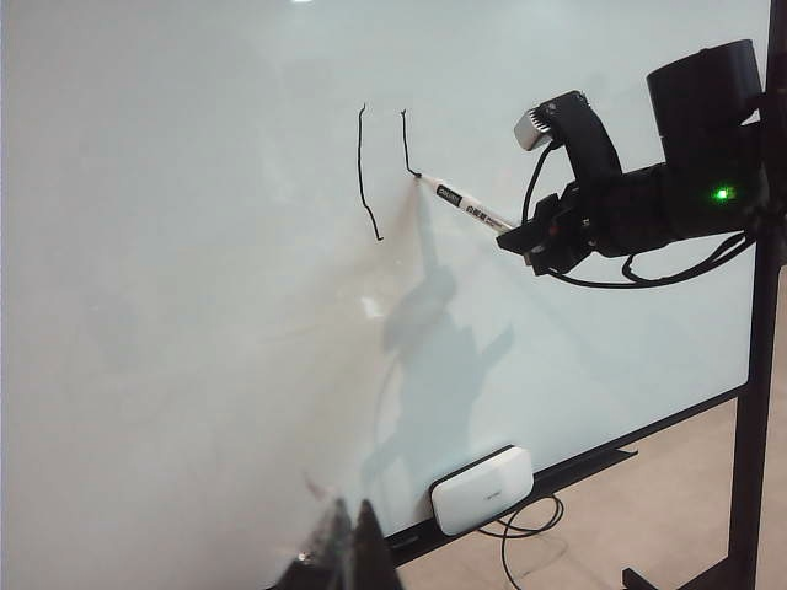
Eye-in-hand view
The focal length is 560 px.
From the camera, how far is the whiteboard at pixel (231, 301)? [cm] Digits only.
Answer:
49.5
